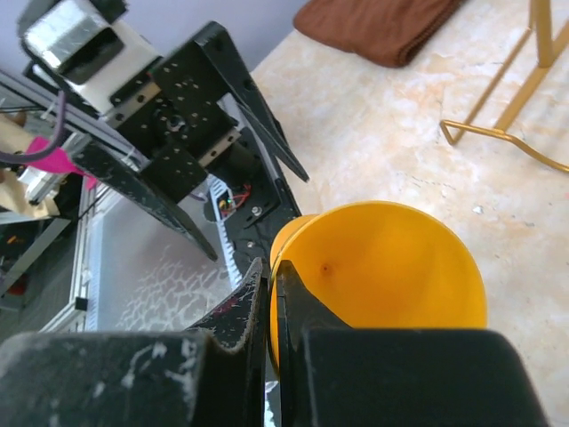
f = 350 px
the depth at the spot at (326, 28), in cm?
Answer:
56.8
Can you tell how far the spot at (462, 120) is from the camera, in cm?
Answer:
37.0
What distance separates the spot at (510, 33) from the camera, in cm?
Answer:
37.5
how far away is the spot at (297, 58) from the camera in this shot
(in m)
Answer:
0.614
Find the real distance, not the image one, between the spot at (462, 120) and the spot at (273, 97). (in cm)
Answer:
33.7
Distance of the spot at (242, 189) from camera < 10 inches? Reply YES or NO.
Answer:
NO
